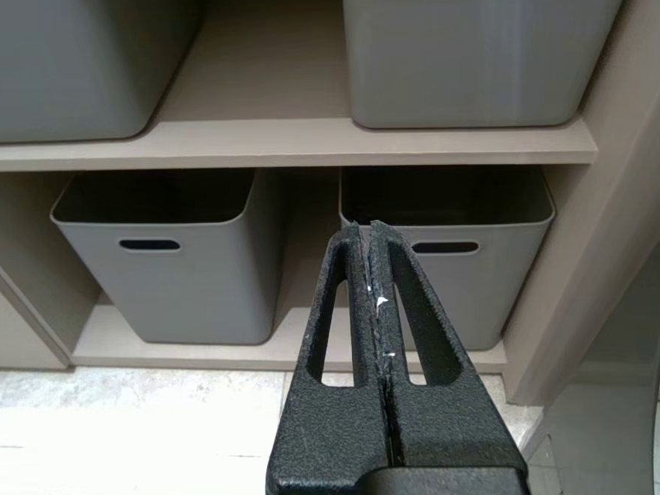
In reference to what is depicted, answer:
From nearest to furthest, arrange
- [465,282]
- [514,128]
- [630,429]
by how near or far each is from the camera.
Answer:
[630,429] < [514,128] < [465,282]

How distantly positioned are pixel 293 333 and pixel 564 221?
18.50 inches

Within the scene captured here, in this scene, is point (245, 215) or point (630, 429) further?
point (245, 215)

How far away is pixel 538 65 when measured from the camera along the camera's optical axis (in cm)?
44.9

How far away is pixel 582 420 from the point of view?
506 millimetres

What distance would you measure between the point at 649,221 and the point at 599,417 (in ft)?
0.637

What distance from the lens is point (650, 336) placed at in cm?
38.0

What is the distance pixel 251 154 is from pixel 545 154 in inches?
11.77

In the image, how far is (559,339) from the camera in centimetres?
63.8

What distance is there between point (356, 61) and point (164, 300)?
46.3 cm

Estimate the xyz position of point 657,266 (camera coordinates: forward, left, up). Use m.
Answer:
(0.386, -0.261, -0.015)

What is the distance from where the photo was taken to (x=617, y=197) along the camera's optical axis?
45.9cm

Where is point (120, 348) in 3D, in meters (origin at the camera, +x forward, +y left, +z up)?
(0.833, 0.367, -0.176)

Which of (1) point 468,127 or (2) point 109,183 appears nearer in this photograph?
(1) point 468,127

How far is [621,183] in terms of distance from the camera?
0.448 meters

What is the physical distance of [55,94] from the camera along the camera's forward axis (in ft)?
1.580

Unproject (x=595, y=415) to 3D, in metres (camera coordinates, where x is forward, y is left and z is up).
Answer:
(0.474, -0.261, -0.166)

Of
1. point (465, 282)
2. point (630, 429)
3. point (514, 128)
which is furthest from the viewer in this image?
point (465, 282)

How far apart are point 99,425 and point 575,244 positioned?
75.4 centimetres

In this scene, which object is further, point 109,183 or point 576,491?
point 109,183

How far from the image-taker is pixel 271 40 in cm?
67.6

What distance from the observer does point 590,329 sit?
607 millimetres

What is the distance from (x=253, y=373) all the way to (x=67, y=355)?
0.319m
